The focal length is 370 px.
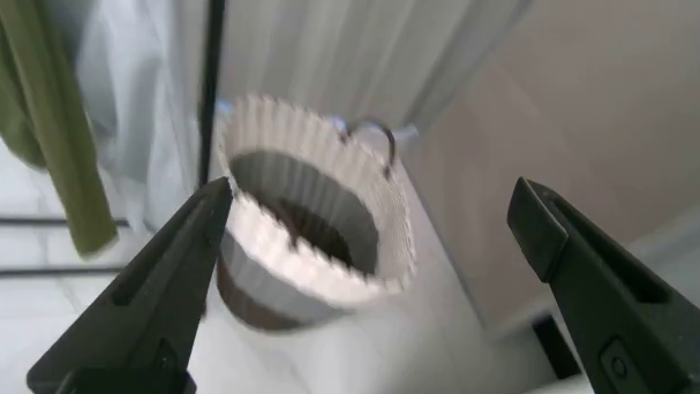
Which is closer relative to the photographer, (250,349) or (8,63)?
(8,63)

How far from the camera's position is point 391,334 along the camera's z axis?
3.609 feet

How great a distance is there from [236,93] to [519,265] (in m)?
1.15

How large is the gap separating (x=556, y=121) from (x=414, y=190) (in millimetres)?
626

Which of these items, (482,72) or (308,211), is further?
(482,72)

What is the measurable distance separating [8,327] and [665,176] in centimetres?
149.5

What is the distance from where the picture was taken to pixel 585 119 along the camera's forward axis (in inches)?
39.45

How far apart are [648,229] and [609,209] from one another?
9.6cm

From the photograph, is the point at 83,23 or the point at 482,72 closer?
the point at 83,23

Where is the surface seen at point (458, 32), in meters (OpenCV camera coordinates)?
(0.418, -0.636, 1.434)

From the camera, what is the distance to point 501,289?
1.20m

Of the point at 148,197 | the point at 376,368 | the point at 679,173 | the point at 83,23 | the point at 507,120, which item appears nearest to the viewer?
the point at 83,23

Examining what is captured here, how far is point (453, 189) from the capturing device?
4.596 feet

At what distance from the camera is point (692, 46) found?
0.81 m

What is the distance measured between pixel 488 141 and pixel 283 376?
97.5 centimetres

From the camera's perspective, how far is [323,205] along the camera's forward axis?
103.1 cm

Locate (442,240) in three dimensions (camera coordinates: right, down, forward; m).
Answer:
(0.356, 0.167, 1.443)

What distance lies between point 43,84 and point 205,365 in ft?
2.28

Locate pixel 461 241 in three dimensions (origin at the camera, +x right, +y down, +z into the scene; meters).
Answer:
(0.406, 0.161, 1.356)

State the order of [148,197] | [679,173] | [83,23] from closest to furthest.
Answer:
1. [83,23]
2. [148,197]
3. [679,173]

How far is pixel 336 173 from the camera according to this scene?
99.7 cm

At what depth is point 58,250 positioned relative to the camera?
89.3 centimetres

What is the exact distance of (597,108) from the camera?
97.5 centimetres
